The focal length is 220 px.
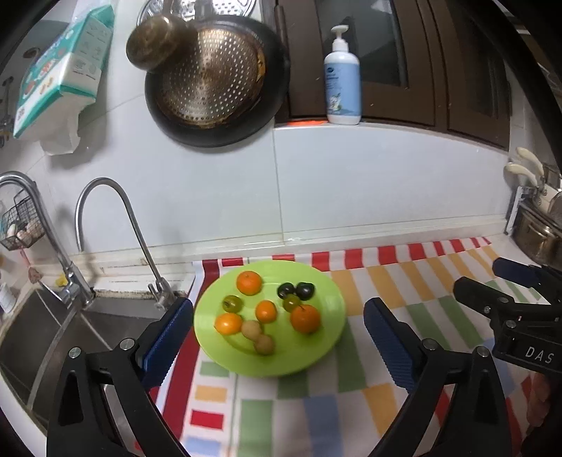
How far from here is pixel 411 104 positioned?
12.79 inches

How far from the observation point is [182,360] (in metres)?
0.242

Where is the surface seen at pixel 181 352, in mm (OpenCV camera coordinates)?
(-138, 162, 253)

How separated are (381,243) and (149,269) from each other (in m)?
0.488

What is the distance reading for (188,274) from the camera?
40.7 cm

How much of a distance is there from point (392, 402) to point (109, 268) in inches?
24.10

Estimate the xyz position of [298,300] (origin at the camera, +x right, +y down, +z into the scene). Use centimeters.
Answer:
(2.8, 8.7, 29.7)

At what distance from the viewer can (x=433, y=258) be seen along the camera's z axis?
1.208ft

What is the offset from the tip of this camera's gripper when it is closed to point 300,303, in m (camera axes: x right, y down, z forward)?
(0.032, 0.057, 0.166)

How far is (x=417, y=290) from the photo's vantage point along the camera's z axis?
307 mm

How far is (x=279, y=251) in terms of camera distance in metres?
0.397

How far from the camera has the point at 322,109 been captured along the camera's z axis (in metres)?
0.340

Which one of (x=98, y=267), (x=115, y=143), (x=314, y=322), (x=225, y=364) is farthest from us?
(x=98, y=267)

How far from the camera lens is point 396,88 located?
31.0cm

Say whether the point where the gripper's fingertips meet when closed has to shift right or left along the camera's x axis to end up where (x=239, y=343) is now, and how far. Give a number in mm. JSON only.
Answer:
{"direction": "left", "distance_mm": 51}

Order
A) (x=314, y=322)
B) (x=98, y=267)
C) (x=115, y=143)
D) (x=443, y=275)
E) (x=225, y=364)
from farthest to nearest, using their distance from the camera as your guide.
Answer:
(x=98, y=267) > (x=443, y=275) > (x=115, y=143) > (x=314, y=322) > (x=225, y=364)

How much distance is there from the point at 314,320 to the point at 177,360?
0.646 feet

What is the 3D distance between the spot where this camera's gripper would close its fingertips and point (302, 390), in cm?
15.8

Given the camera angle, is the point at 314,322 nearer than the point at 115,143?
Yes

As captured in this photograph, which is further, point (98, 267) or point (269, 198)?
point (98, 267)

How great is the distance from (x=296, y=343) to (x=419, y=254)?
316mm

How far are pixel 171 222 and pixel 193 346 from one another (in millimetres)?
230

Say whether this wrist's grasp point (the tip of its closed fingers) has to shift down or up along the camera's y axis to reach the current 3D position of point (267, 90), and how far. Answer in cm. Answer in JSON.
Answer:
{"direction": "up", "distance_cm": 23.2}

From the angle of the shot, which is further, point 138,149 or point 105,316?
point 105,316

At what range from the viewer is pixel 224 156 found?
1.047 feet

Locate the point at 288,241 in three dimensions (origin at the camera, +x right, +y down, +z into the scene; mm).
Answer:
(20, 5, 401)

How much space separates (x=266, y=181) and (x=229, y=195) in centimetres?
6.7
